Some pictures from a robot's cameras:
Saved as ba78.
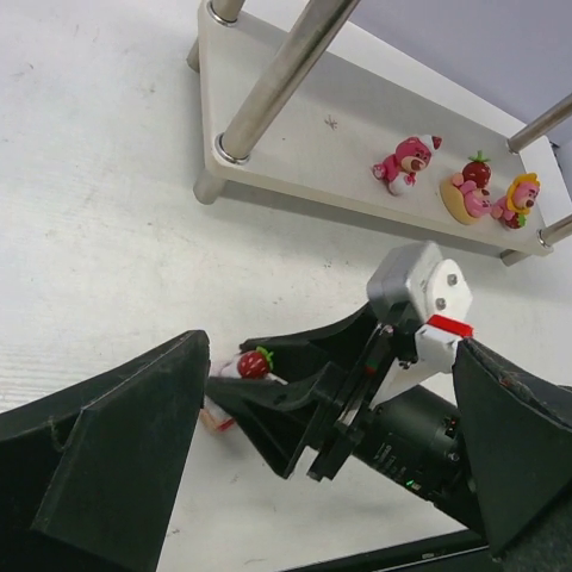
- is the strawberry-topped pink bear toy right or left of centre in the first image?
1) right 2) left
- 1
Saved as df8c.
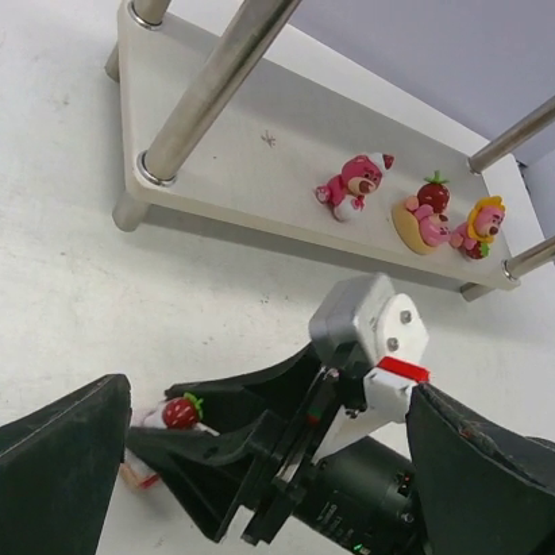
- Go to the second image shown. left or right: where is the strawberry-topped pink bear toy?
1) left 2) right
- 2
